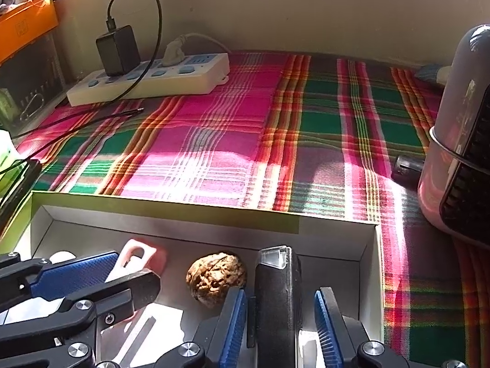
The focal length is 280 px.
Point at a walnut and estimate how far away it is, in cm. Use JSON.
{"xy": [209, 278], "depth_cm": 12.4}
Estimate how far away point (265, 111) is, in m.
0.254
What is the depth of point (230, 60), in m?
0.345
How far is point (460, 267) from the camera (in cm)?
14.7
